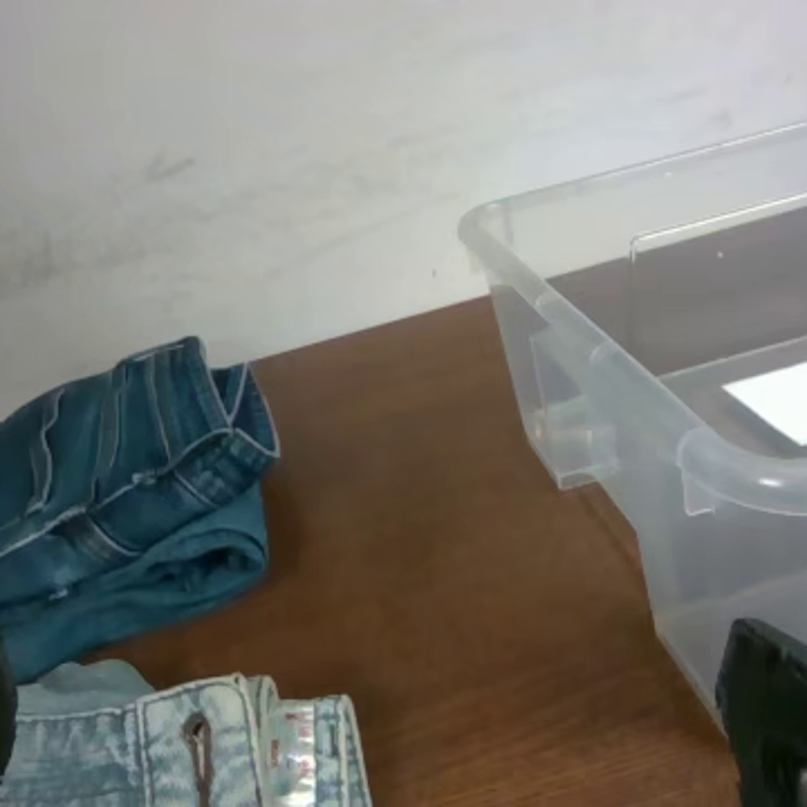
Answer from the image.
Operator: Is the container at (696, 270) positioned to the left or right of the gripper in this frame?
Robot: right
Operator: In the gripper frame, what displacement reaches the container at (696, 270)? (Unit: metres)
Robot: 0.185 metres right, then 0.041 metres down, then 0.338 metres forward
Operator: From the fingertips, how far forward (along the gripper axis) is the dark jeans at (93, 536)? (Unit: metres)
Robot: 0.220 metres
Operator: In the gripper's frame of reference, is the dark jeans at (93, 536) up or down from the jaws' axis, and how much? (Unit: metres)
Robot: 0.142 metres down
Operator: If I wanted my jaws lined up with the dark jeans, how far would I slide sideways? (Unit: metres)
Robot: 0.137 metres left
